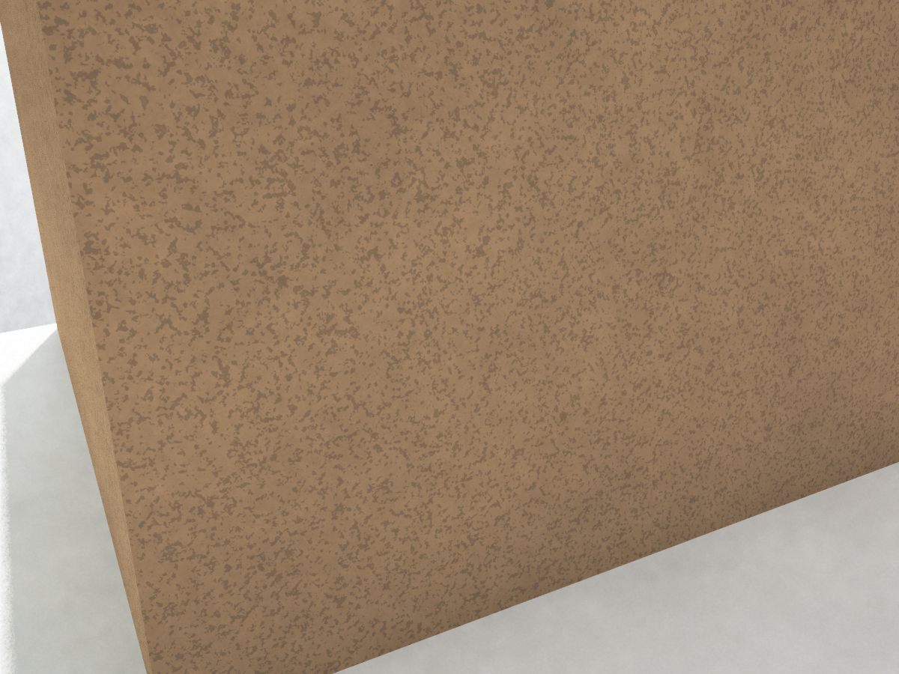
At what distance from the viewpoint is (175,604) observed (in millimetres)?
196

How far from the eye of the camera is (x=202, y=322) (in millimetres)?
181

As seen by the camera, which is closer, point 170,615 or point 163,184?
point 163,184

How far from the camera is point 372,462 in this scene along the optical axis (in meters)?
0.212

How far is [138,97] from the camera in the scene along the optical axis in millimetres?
163

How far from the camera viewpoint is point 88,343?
19.8cm

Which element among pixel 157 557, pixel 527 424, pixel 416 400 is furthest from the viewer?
pixel 527 424

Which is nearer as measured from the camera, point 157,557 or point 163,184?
point 163,184

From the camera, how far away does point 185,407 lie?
18.4 cm

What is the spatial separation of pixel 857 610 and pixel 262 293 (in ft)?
0.652

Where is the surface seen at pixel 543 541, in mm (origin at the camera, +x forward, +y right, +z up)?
(249, 29, -63)

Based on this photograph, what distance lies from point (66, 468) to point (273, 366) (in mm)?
202

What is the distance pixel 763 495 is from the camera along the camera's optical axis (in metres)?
0.296

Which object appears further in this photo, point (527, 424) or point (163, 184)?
point (527, 424)

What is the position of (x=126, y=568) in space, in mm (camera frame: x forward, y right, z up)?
(224, -89, -64)

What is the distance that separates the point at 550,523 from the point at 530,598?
0.085ft

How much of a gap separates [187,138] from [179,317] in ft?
0.127

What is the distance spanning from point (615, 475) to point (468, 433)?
2.34 inches

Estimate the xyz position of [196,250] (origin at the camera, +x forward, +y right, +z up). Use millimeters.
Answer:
(176, -55, 19)

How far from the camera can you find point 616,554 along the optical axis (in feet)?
0.875

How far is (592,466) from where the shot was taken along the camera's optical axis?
0.250 metres

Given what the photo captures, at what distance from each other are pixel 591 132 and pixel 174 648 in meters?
0.169

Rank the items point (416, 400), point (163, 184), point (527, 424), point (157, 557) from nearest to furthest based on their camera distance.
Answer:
point (163, 184), point (157, 557), point (416, 400), point (527, 424)
